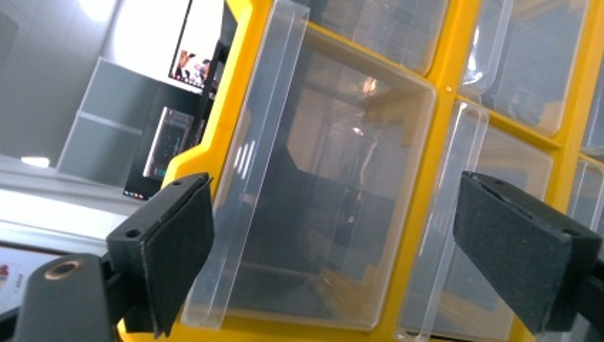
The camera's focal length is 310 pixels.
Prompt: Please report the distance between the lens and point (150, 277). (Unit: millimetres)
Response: Somewhere near 62 mm.

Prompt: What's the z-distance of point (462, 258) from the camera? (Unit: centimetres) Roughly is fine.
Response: 16 cm or so.

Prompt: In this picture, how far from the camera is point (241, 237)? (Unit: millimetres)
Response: 100 mm, roughly.

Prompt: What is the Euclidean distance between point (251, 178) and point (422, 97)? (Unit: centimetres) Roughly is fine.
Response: Roughly 9 cm.

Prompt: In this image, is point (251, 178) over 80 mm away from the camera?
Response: Yes

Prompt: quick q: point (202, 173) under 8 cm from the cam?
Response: No

